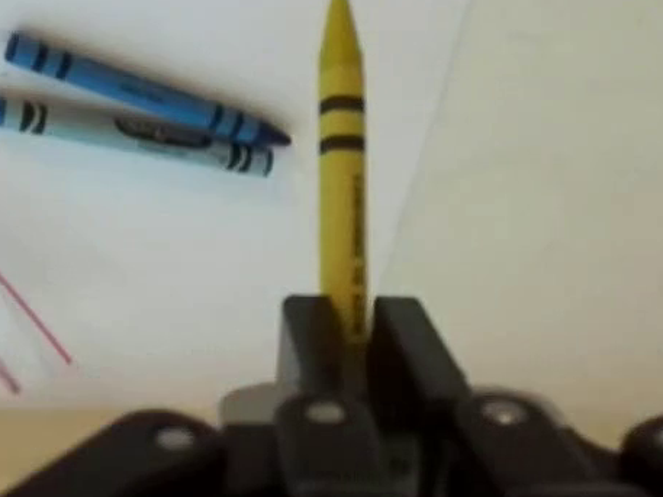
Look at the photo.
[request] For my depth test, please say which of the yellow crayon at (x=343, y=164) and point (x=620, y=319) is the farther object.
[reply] Point (x=620, y=319).
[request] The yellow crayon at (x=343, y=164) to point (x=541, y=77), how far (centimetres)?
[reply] Approximately 16.8 cm.
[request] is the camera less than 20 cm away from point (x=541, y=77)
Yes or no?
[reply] No.
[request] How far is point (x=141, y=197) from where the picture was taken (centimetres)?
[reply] Approximately 31.1 cm.
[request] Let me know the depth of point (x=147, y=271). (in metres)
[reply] Approximately 0.330 m.
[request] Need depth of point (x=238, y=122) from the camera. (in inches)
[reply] Approximately 11.6 in.
